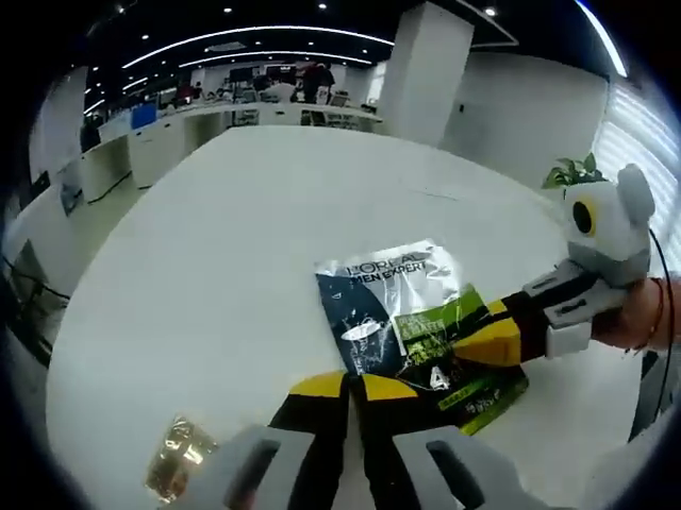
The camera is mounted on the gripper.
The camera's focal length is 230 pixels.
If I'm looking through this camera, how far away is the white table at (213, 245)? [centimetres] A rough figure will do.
18 cm
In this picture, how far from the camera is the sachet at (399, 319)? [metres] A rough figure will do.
0.14 m
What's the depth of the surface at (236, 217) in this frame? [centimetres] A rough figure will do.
21 cm
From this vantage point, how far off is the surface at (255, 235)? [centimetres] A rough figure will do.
20 cm
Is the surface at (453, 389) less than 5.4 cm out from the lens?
no
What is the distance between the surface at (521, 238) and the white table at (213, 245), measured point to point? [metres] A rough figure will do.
0.49 m
